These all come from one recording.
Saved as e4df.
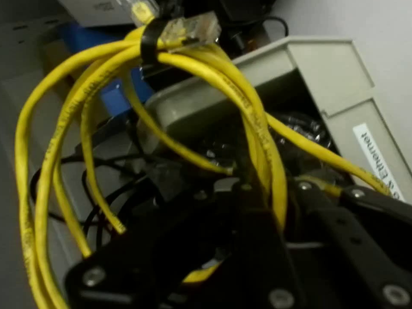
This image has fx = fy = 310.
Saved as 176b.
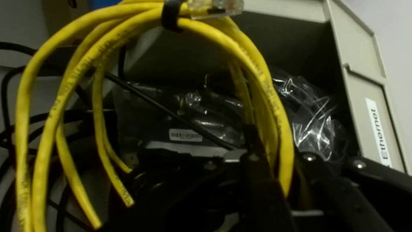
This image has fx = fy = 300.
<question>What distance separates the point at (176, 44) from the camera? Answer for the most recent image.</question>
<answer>209 mm</answer>
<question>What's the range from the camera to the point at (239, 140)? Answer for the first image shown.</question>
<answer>275 mm</answer>
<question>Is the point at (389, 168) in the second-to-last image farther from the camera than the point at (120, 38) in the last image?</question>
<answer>Yes</answer>
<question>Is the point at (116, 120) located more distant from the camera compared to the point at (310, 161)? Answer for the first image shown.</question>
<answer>Yes</answer>
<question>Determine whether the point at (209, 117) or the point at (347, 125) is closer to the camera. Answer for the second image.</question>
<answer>The point at (347, 125)</answer>
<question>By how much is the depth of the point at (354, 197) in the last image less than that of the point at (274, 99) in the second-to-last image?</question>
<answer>161 mm</answer>
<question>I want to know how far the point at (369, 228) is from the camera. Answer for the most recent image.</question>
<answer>75 mm</answer>
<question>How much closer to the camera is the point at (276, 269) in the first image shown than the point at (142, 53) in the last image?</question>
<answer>144 mm</answer>
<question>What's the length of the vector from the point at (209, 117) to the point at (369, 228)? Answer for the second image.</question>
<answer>181 mm</answer>
